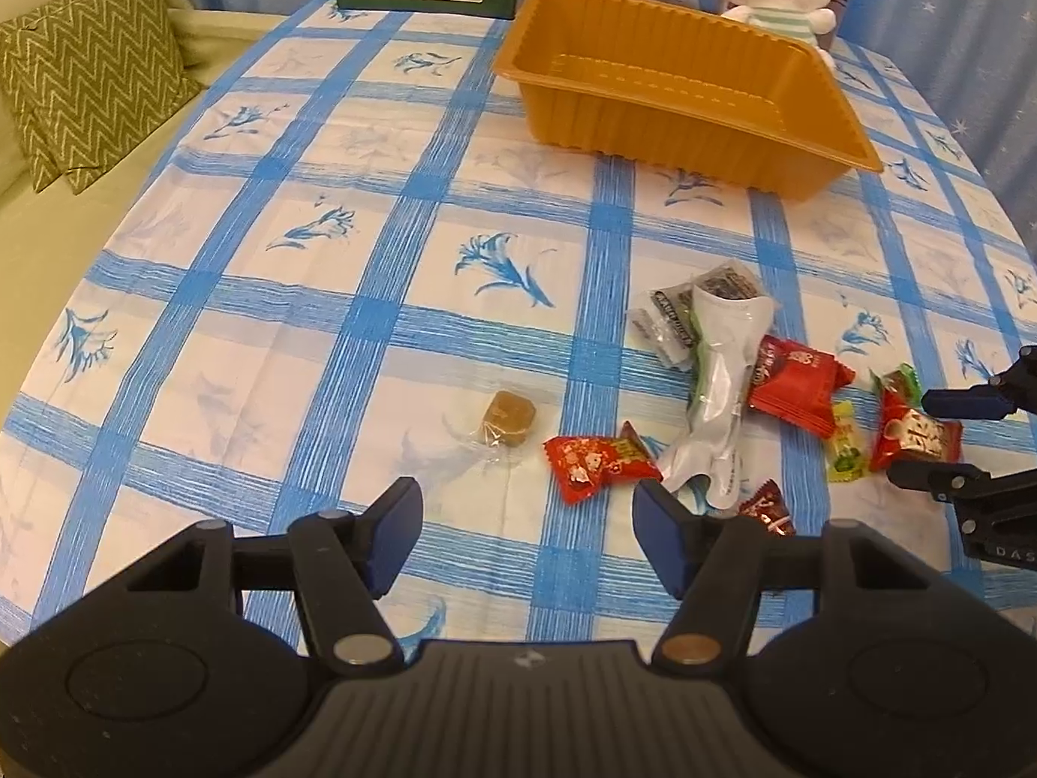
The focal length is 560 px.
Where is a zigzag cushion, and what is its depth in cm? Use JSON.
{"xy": [85, 79], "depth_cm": 71.0}
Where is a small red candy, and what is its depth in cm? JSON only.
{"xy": [590, 468], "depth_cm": 23.8}
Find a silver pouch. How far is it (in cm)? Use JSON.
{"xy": [719, 389], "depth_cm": 25.4}
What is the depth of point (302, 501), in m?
0.232
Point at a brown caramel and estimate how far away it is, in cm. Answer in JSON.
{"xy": [509, 415], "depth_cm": 25.5}
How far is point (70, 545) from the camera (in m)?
0.198
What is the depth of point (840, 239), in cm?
36.8
